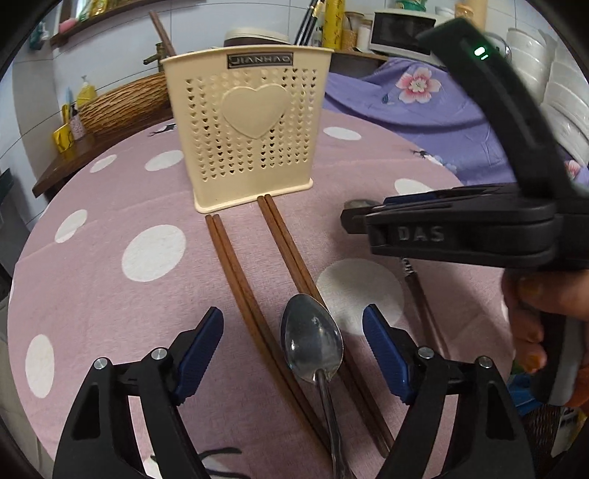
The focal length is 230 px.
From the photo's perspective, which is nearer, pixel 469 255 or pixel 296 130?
pixel 469 255

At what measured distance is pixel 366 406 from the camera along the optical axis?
10.9 cm

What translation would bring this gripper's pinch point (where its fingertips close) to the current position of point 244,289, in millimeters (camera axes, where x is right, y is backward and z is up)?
(-35, -26, 5)

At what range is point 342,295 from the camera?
16.3 cm

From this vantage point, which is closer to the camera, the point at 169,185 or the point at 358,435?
the point at 358,435

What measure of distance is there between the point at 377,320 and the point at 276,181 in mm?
178

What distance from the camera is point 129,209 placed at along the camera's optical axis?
0.219m

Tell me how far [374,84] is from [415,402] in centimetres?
91.2

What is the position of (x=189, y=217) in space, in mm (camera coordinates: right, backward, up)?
(-106, -212, 31)

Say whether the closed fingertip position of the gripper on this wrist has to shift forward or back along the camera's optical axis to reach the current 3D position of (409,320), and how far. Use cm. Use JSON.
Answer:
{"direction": "forward", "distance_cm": 1.9}

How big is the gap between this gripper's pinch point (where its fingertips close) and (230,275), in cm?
6.0

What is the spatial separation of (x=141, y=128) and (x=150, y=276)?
56.0cm

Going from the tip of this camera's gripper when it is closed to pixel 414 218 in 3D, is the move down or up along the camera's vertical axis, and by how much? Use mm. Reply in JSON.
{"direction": "up", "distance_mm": 46}

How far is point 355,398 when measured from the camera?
4.42 inches

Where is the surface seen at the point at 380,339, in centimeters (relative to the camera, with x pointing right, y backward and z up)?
(3.7, -8.7, -3.9)

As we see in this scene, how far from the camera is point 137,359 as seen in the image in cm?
11.7

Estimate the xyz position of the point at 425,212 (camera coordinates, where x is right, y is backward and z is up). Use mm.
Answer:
(47, -71, 13)

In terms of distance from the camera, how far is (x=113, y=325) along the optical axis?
5.08 inches

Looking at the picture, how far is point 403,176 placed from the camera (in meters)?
0.289

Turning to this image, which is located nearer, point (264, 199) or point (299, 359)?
point (299, 359)

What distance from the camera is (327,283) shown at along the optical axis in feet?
0.556

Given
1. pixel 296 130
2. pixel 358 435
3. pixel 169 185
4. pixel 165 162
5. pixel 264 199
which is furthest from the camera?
pixel 165 162

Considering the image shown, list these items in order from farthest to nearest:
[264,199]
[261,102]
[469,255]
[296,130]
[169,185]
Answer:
[169,185]
[264,199]
[296,130]
[261,102]
[469,255]

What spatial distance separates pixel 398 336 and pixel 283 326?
71mm

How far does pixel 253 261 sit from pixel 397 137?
42.2cm

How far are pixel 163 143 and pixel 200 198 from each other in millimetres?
262

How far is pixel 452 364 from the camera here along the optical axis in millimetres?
61
